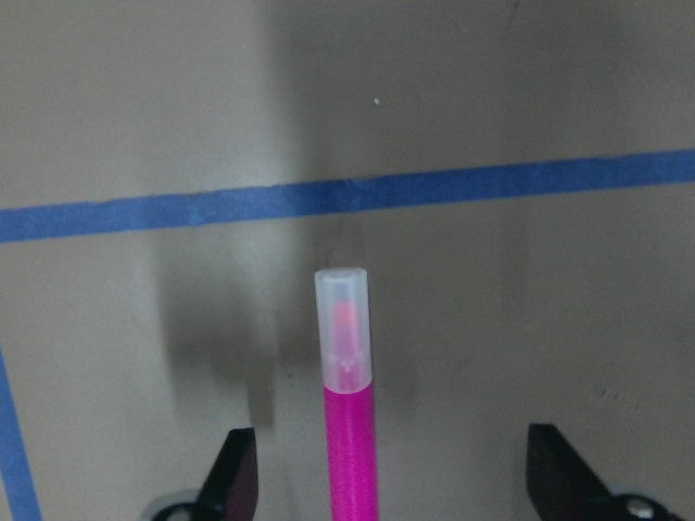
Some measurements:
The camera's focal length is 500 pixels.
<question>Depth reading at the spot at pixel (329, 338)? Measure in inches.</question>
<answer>6.3</answer>
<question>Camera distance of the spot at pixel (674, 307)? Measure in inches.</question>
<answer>6.5</answer>
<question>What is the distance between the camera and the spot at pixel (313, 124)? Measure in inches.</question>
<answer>5.9</answer>
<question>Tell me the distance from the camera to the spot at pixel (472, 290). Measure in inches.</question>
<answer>6.3</answer>
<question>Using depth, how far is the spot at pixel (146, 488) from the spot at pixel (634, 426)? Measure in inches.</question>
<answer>6.7</answer>
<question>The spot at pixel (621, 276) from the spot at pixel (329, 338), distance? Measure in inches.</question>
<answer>3.8</answer>
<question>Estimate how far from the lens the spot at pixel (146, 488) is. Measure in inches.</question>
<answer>6.8</answer>
